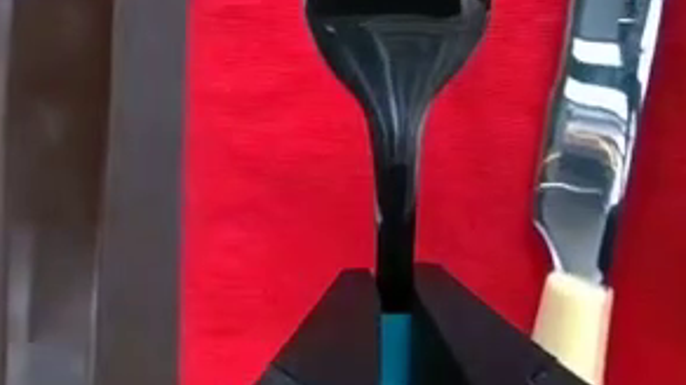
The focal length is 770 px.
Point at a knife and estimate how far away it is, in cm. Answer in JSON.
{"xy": [597, 102], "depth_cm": 12.0}
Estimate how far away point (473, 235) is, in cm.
13.6
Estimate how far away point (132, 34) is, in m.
0.178
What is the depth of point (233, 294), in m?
0.165
